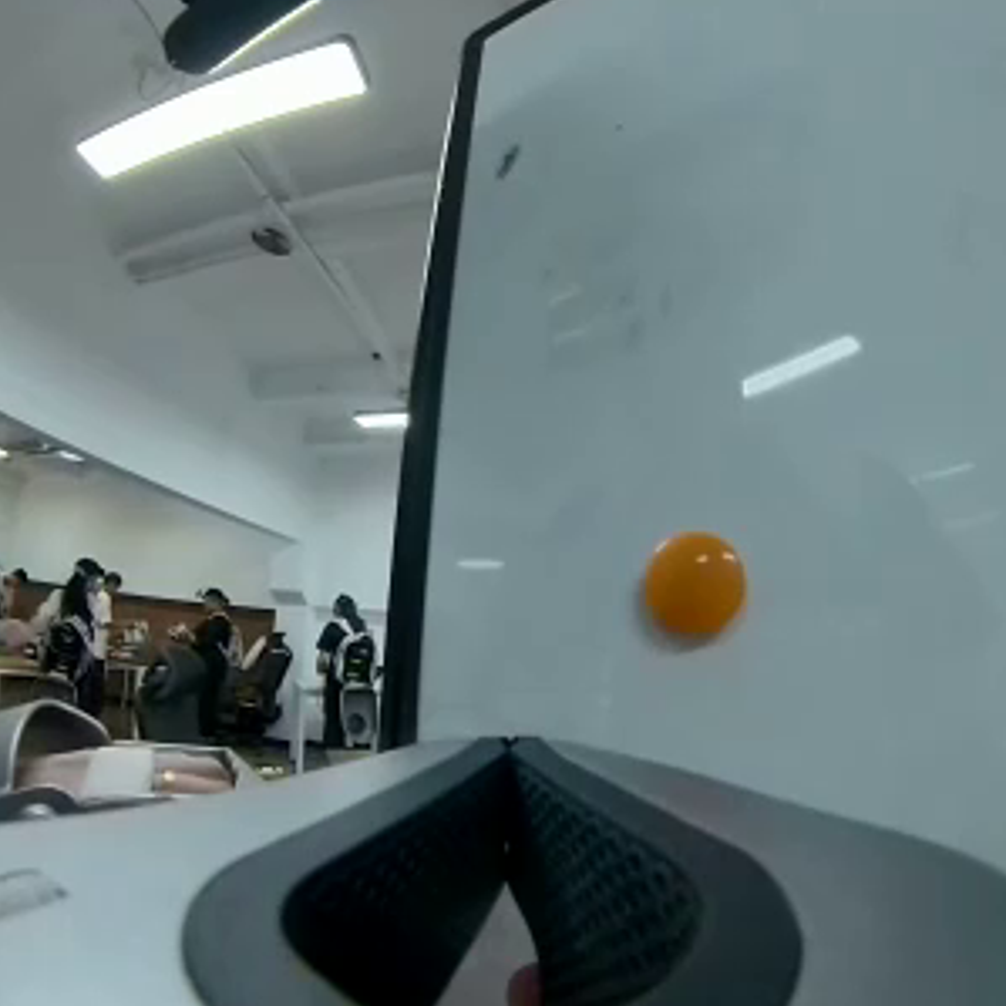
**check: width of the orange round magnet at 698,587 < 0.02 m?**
no

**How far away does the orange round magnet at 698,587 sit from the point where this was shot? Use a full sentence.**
In camera coordinates, the orange round magnet at 698,587 has a depth of 151 mm.

